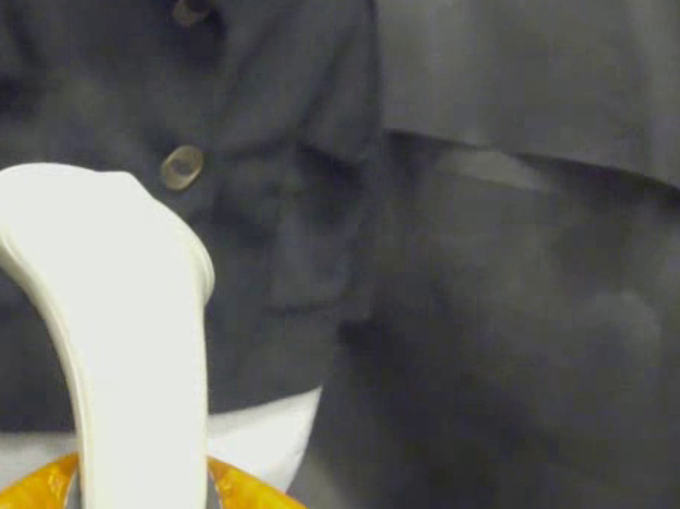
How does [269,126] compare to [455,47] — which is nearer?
[269,126]

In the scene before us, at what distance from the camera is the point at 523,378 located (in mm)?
567

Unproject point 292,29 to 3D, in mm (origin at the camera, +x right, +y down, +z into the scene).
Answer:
(-21, -193, 327)

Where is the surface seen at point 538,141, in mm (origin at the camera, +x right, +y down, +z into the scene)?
(271, -160, 566)

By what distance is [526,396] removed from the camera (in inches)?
22.12

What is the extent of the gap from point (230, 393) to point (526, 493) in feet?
1.541

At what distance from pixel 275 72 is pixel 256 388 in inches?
10.72

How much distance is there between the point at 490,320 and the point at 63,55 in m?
0.570

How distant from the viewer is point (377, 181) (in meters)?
0.442

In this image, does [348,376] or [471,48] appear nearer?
[471,48]

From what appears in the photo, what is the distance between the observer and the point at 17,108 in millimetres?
203

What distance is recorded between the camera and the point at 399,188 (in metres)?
0.695

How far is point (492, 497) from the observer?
1.842 feet

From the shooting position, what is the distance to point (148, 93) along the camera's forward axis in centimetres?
25.0

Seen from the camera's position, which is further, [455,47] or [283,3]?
[455,47]

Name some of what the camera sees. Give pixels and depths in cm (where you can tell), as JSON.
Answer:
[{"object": "dark jacket", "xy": [81, 66], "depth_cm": 21.8}, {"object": "garment steamer", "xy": [111, 350]}]

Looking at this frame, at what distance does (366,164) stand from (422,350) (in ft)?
1.162

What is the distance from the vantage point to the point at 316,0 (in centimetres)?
33.9
